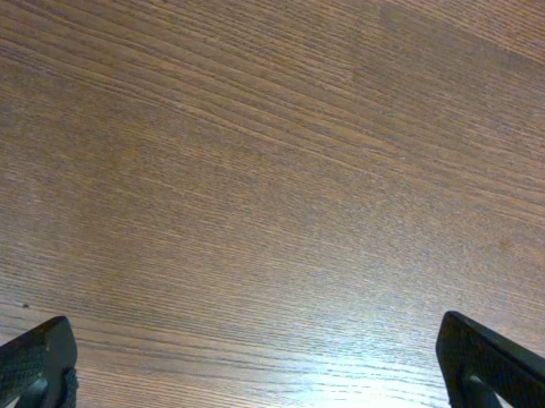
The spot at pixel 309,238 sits 25.0 centimeters from the camera.
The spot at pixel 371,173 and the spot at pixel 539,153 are 12.8 centimeters apart.
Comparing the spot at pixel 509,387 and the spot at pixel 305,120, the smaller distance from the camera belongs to the spot at pixel 509,387.
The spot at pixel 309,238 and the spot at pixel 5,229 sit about 19.0 centimeters from each other.
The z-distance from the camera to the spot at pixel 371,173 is 25.0 centimeters.
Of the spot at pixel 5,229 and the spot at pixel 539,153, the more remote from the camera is the spot at pixel 539,153.
